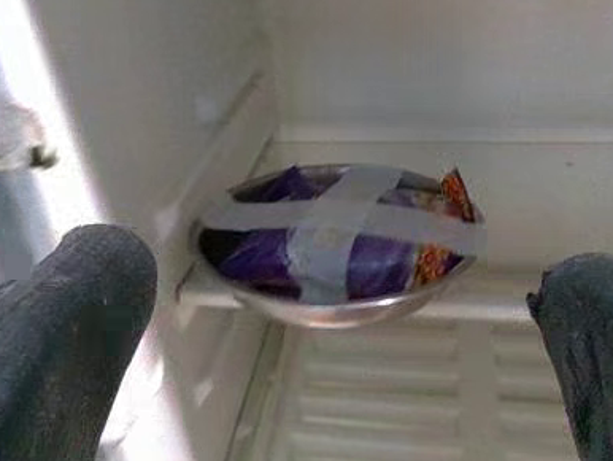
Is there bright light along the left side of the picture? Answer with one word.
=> Yes
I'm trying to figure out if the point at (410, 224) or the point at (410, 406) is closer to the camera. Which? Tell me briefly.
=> The point at (410, 224), it seems.
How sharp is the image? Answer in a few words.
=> Somewhat soft and blurry.
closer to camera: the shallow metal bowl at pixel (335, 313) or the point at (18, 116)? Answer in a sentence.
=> The point at (18, 116) is nearer.
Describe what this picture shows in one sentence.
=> A metal bowl holding shiny purple and orange packaging, with pale tape crossed over the top, sits on a white shelf between two dark gripper fingers.
